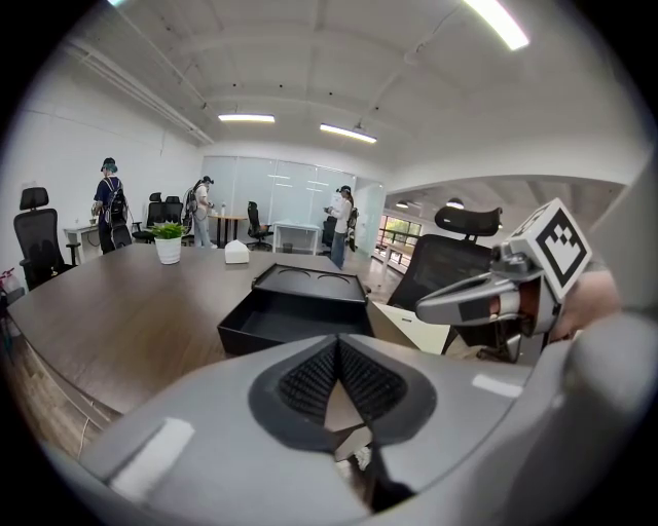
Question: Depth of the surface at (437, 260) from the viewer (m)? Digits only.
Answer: 0.692

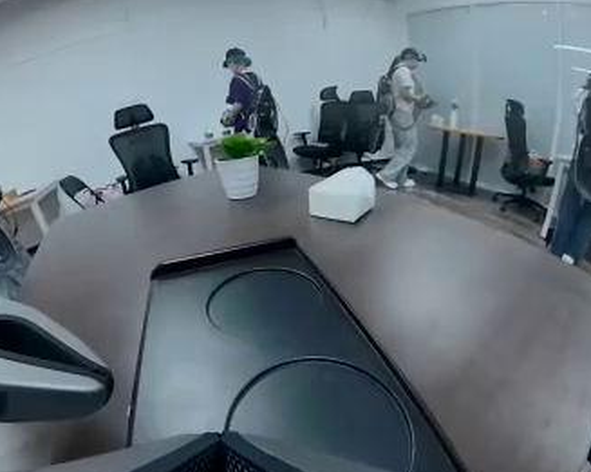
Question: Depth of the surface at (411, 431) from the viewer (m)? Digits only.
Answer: 0.100

